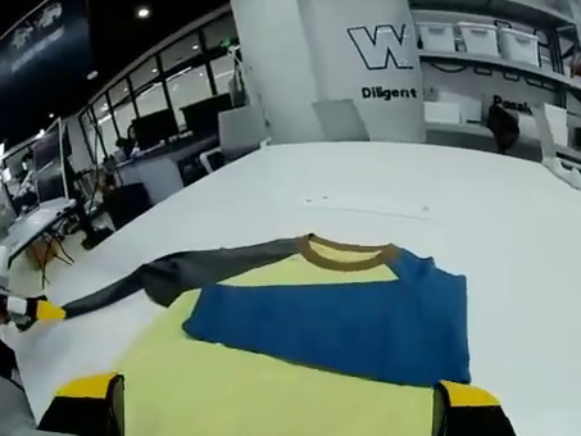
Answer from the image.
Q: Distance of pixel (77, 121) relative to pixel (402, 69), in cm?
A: I'd say 655.3 cm.
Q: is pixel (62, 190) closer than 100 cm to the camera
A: Yes.
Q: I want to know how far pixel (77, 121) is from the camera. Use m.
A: Approximately 4.640 m.
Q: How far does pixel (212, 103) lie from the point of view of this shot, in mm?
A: I'd say 3242 mm.
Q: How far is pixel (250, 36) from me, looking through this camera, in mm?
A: It's 2275 mm away.
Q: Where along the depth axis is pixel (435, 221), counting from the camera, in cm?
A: 40.9 cm.
